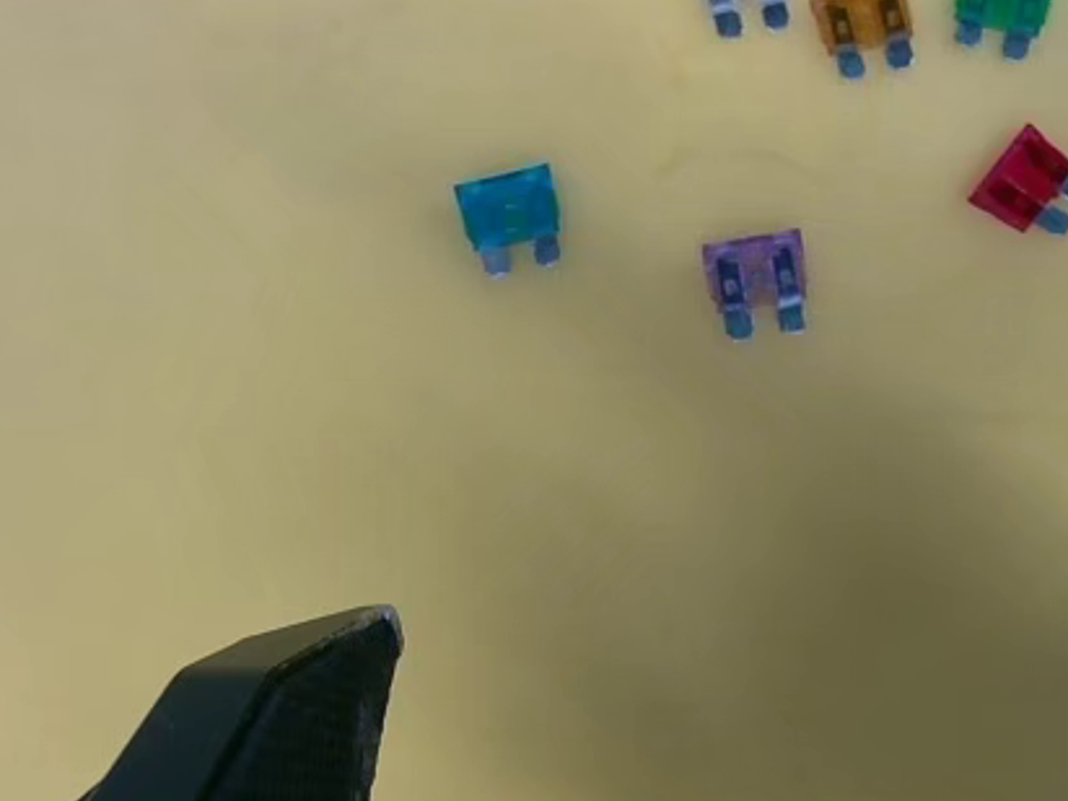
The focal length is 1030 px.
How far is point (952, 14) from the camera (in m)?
0.203
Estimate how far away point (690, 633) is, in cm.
17.3
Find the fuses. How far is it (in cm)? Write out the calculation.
Position in the image: (755, 276)
Edges: (711, 289), (804, 280)
Size in pixels = √((804 − 711)² + (289 − 280)²) = 93 px
Actual size ≈ 1.7 cm
Distance from the camera = focal length × actual size ÷ size in pixels = 1030 × 1.7 ÷ 93 = 18.8 cm
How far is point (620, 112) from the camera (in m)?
0.202
